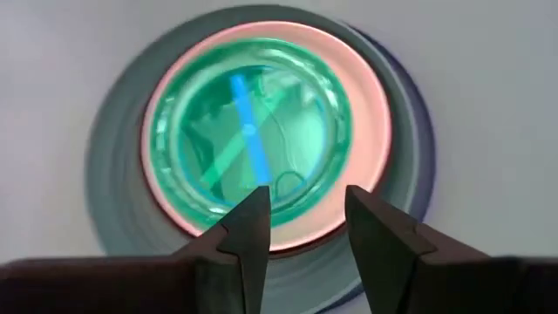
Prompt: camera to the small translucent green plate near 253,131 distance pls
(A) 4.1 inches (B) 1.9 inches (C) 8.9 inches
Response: C

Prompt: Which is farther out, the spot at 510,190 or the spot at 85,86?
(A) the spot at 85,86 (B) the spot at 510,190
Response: A

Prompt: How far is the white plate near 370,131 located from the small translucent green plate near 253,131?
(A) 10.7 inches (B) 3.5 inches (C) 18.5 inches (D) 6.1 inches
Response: B

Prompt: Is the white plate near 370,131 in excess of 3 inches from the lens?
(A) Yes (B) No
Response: A

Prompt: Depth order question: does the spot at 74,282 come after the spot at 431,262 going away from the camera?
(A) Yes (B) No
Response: B

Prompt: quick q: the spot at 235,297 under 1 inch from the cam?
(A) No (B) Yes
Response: A

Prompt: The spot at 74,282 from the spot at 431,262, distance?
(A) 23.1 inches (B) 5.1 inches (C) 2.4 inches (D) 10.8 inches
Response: C

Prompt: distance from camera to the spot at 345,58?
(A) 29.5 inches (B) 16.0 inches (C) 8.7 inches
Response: C

